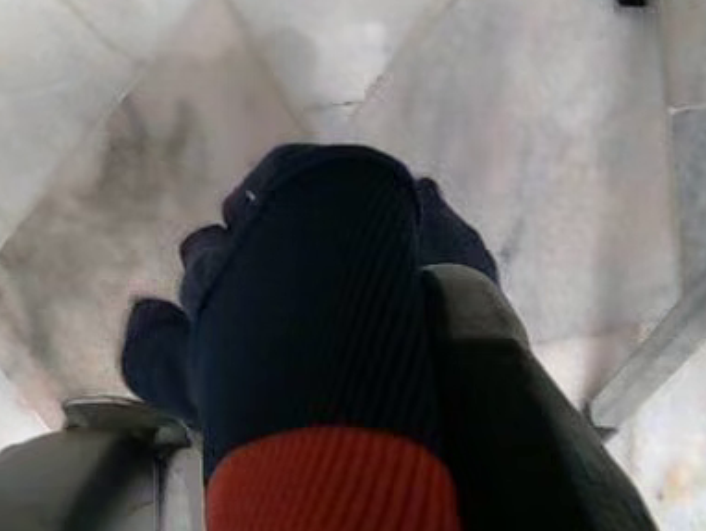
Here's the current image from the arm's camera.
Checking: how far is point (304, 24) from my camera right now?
65.2 centimeters
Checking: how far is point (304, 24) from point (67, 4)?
21.0 centimeters
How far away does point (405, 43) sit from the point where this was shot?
65.7 centimeters
